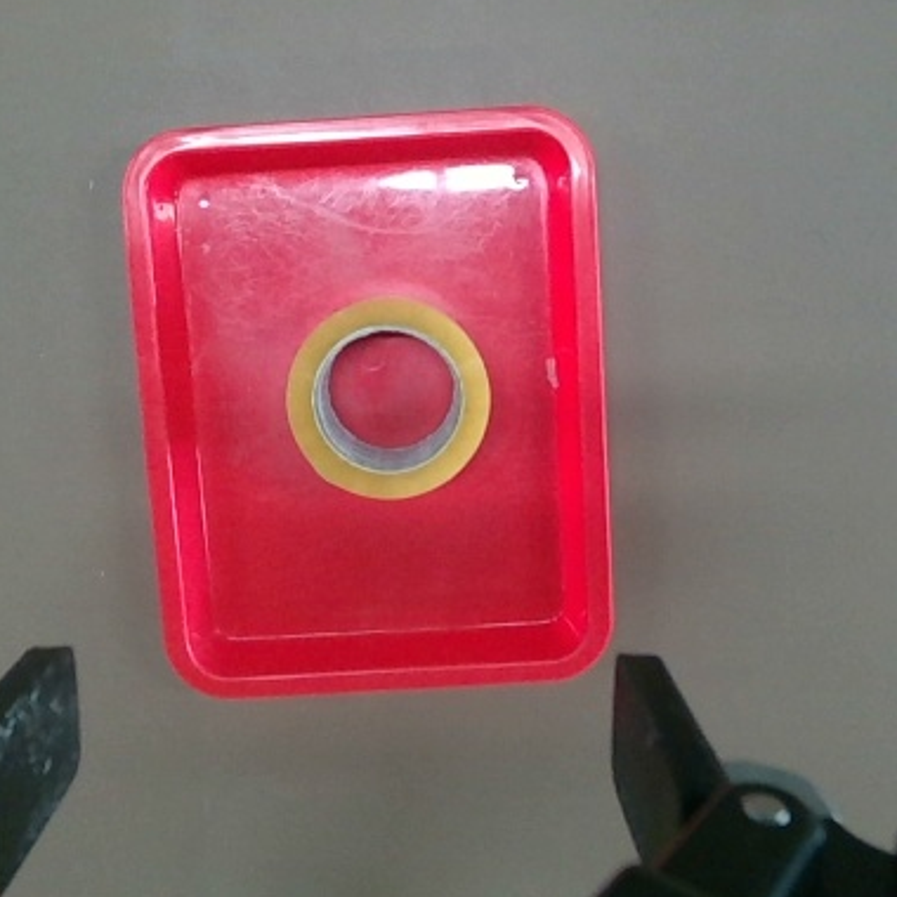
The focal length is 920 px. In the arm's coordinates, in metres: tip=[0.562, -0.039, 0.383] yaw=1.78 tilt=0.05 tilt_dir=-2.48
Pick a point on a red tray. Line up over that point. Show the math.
Red tray: pixel (385, 511)
Where the gripper would land: (404, 395)
Offset right in the picture ≈ -0.012 m
Offset up in the picture ≈ -0.071 m
Picture right, in the arm's axes = (cos(yaw), sin(yaw)) = (cos(1.78), sin(1.78)) = (-0.208, 0.978)
Picture up, in the arm's axes = (-sin(yaw), cos(yaw)) = (-0.978, -0.208)
Move = offset right · picture right + offset up · picture up = -0.012 · (-0.208, 0.978) + (-0.071) · (-0.978, -0.208) = (0.072, 0.003) m
New position = tip + move = (0.562, -0.039) + (0.072, 0.003) = (0.634, -0.036) m
Distance to move = √(0.072² + 0.003²) = 0.072 m
Lined up before the move (within 0.02 m)? 0.072 ≥ 0.02, so no
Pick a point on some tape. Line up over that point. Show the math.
Tape: pixel (352, 463)
Where the gripper would land: (404, 395)
Offset right in the picture ≈ -0.028 m
Offset up in the picture ≈ -0.032 m
Picture right, in the arm's axes = (cos(yaw), sin(yaw)) = (cos(1.78), sin(1.78)) = (-0.208, 0.978)
Picture up, in the arm's axes = (-sin(yaw), cos(yaw)) = (-0.978, -0.208)
Move = offset right · picture right + offset up · picture up = -0.028 · (-0.208, 0.978) + (-0.032) · (-0.978, -0.208) = (0.037, -0.021) m
New position = tip + move = (0.562, -0.039) + (0.037, -0.021) = (0.599, -0.060) m
Distance to move = √(0.037² + (-0.021)²) = 0.043 m
Lined up before the move (within 0.02 m)? 0.043 ≥ 0.02, so no
